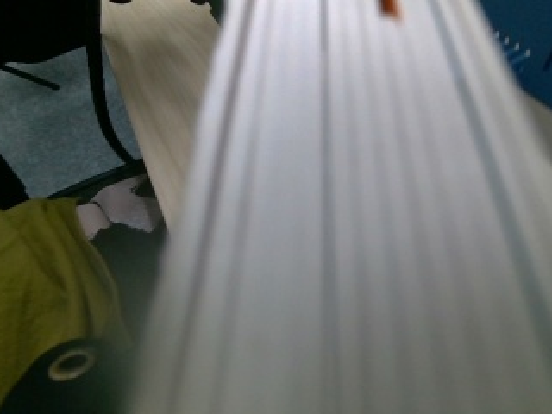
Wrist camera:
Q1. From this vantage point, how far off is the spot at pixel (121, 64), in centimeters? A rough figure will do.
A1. 27

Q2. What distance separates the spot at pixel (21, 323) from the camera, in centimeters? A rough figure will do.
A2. 21

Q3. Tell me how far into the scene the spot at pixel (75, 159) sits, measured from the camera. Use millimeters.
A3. 1382

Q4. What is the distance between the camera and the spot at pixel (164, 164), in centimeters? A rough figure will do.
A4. 21

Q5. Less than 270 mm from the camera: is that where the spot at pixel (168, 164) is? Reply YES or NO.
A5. YES

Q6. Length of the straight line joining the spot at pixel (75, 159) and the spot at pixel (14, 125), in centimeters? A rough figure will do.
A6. 42

